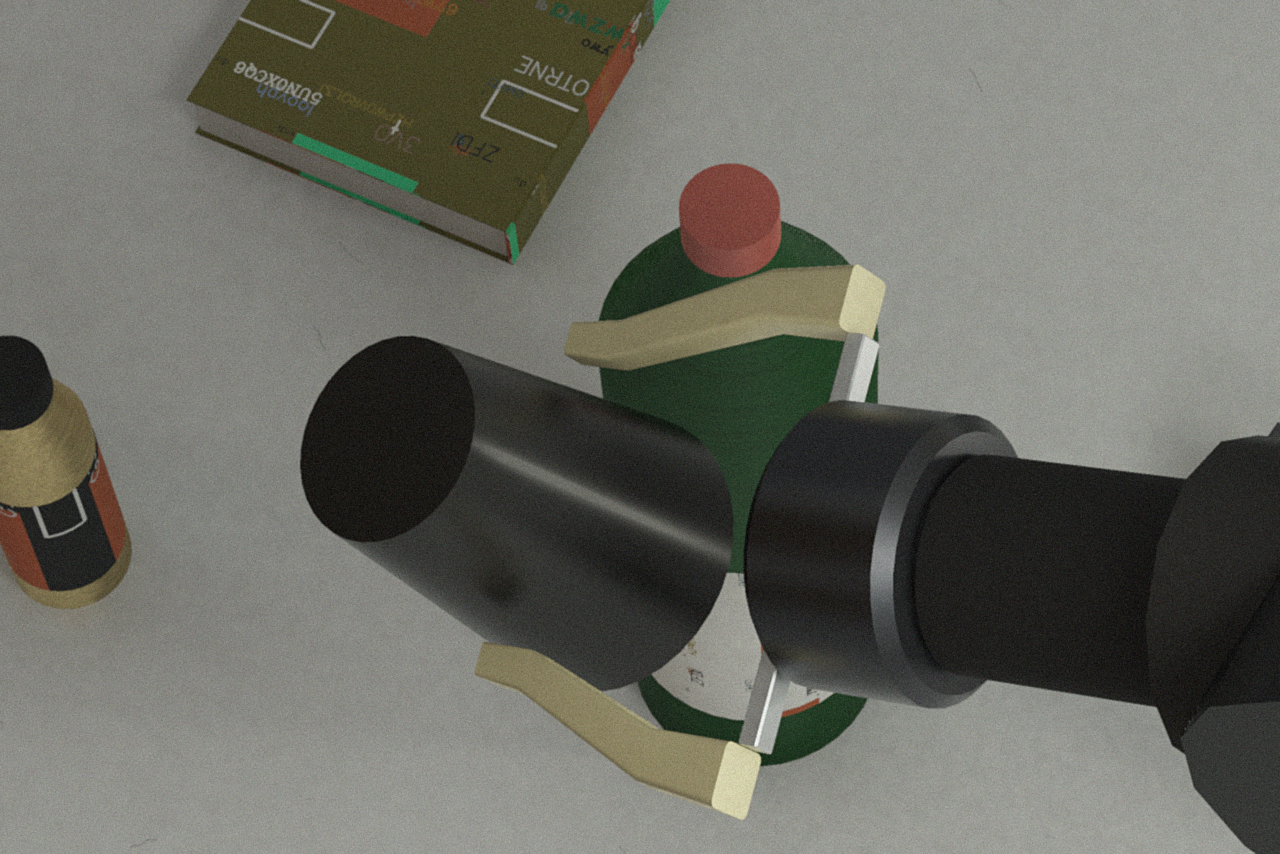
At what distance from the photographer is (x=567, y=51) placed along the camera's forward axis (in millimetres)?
1612

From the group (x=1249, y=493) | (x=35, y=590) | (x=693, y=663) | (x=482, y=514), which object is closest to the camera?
(x=1249, y=493)

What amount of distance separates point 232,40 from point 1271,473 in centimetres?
72.2

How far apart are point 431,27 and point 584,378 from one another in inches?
6.16

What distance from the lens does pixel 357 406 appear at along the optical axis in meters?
1.122

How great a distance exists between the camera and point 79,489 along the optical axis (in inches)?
57.88

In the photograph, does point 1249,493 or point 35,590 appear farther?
point 35,590

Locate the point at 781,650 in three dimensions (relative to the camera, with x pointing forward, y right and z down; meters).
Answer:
(1.066, 0.036, 0.057)

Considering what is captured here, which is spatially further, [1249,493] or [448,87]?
[448,87]

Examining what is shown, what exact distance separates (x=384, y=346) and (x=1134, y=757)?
460mm

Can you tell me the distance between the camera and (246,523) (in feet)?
5.085

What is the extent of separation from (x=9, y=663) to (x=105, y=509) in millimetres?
74

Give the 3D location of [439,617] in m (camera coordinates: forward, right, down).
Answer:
(1.528, -0.073, 0.069)

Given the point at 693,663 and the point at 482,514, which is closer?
the point at 482,514

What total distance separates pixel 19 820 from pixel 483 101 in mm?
328

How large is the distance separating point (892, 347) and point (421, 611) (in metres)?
0.204

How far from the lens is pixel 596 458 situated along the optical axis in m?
1.135

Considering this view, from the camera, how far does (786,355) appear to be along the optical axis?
1.272 metres

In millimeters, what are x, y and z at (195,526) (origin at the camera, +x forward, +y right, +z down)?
(1550, -164, 37)

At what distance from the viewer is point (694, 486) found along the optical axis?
1168 mm

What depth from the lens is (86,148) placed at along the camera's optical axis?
1631 mm

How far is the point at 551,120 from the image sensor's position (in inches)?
62.91

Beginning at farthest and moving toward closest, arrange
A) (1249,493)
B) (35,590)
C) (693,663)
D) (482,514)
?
(35,590) > (693,663) > (482,514) > (1249,493)
